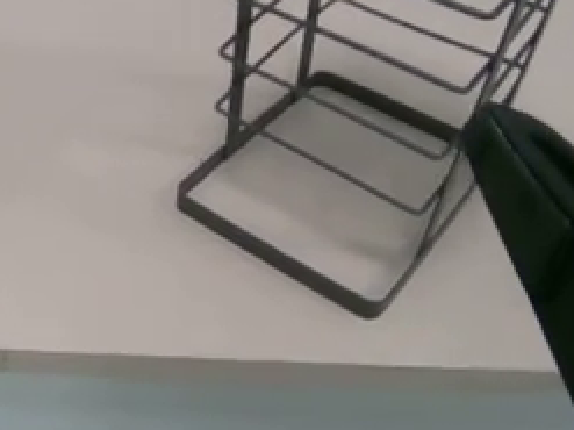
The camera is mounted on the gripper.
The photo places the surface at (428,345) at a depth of 31.8 centimetres.
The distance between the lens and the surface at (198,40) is 43.5 centimetres.
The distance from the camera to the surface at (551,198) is 11.2 centimetres.
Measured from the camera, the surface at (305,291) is 32.7 centimetres away.
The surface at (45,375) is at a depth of 29.2 centimetres.
